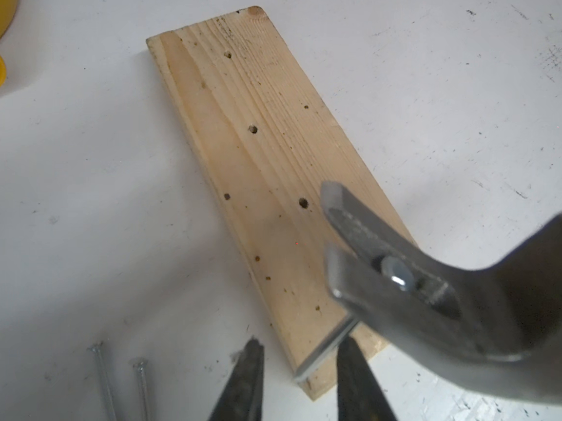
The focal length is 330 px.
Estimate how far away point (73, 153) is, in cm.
20.4
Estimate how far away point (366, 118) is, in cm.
24.6
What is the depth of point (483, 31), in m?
0.306
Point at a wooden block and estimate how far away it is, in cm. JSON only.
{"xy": [270, 143], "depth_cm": 18.0}
